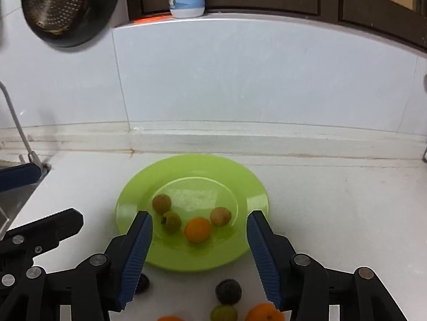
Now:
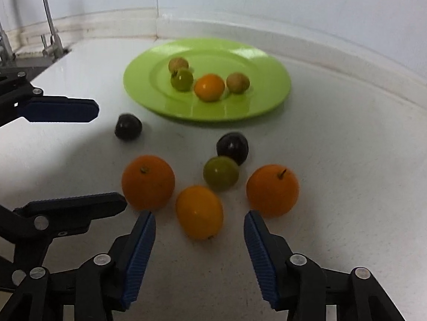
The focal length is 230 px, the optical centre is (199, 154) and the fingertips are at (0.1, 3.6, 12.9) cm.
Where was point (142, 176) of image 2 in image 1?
out of view
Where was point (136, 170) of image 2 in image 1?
out of view
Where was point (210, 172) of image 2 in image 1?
[216, 317]
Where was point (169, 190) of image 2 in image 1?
out of view
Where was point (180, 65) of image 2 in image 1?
[165, 206]
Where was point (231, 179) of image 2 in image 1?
out of view
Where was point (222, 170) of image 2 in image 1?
[225, 314]
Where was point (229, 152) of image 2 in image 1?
[228, 300]
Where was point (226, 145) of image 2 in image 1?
[224, 292]
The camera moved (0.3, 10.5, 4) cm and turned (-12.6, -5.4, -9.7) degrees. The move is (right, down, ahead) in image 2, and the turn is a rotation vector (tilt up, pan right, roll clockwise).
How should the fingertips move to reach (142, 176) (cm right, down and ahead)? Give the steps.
In image 1: out of view, so can't triangulate
Depth ≈ 15.1 cm
Right of the camera = (x - centre x) * depth / focal length = (142 - 199) * 15.1 / 230 = -3.7 cm
Down from the camera = (y - centre y) * depth / focal length = (176 - 154) * 15.1 / 230 = 1.4 cm
Offset = (right, down, depth) - fingertips = (-3.7, 1.4, 15.1) - (0.1, 3.6, 12.9) = (-3.8, -2.2, 2.2) cm
Would the fingertips close on that exact spot? no
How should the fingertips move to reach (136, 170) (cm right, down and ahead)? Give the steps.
In image 1: out of view, so can't triangulate
Depth ≈ 15.4 cm
Right of the camera ≈ -4.4 cm
Down from the camera ≈ 1.1 cm
Offset = (right, down, depth) - fingertips = (-4.4, 1.1, 15.4) - (0.1, 3.6, 12.9) = (-4.5, -2.5, 2.5) cm
Would the fingertips close on that exact spot? no
